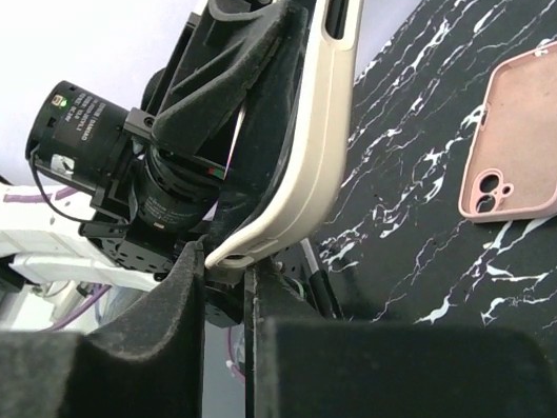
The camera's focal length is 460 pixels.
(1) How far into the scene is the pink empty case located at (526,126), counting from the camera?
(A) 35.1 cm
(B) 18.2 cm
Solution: A
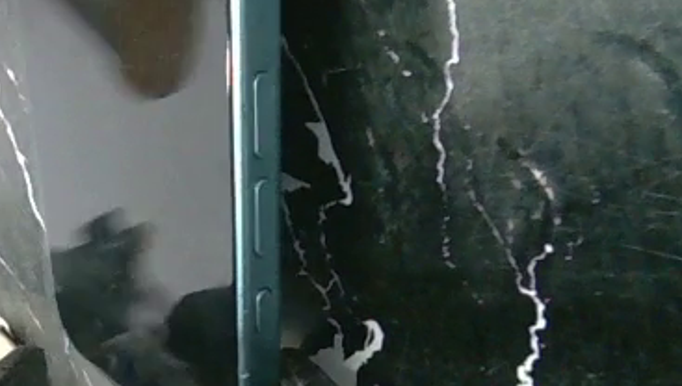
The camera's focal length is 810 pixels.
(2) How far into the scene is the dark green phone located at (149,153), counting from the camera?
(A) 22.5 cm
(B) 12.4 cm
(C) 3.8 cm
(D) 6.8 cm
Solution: B
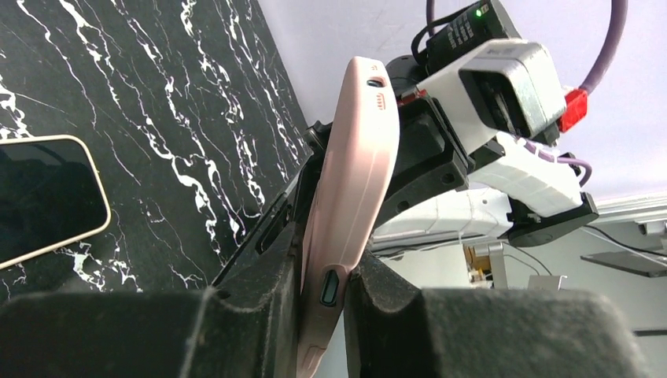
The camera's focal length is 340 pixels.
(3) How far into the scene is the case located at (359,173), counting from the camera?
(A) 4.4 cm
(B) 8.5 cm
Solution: B
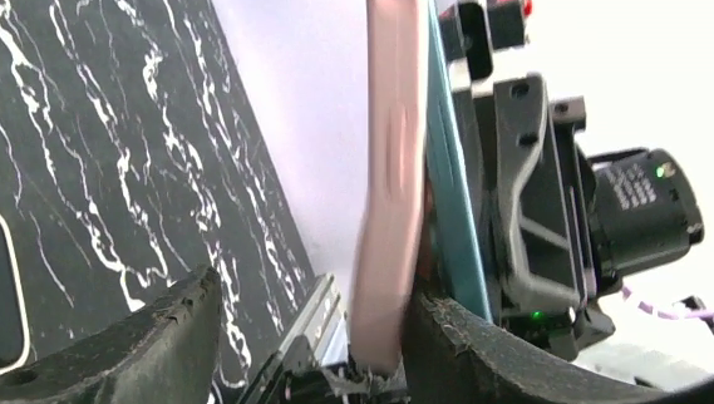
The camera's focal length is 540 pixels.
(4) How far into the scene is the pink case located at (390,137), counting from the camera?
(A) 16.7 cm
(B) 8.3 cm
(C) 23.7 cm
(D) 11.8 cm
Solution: D
